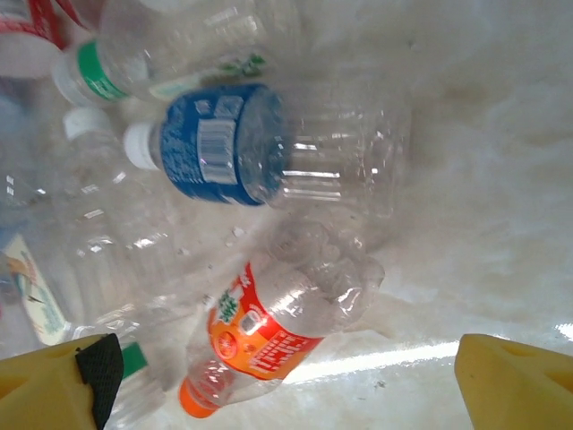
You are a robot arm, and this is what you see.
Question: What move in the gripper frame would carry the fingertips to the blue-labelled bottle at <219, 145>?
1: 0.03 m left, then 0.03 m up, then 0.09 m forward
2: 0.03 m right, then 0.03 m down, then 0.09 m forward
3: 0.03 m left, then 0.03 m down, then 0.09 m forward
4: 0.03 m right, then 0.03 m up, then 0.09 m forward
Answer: 1

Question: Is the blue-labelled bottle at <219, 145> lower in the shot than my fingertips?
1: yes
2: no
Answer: 2

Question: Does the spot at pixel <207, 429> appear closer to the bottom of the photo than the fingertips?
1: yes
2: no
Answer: 1

